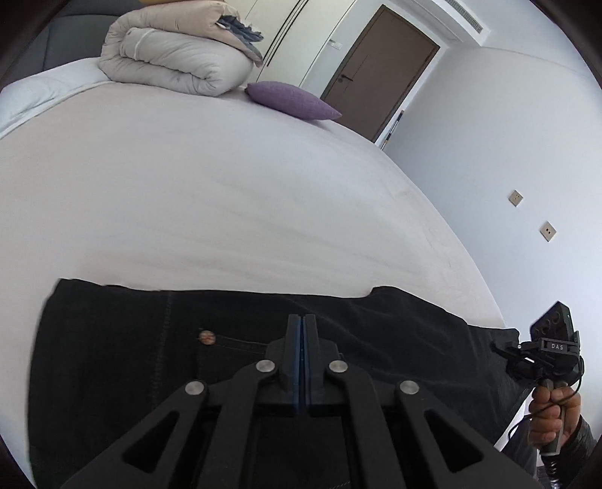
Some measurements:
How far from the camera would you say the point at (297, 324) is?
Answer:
Approximately 11.2 cm.
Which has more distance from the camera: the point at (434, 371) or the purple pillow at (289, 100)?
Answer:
The purple pillow at (289, 100) is the more distant one.
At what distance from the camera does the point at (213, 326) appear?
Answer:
That's 15.8 cm.
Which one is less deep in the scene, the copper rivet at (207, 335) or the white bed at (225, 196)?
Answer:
The copper rivet is nearer.
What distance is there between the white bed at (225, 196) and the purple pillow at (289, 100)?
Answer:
~78.3 cm
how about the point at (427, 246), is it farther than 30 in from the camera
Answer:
No.
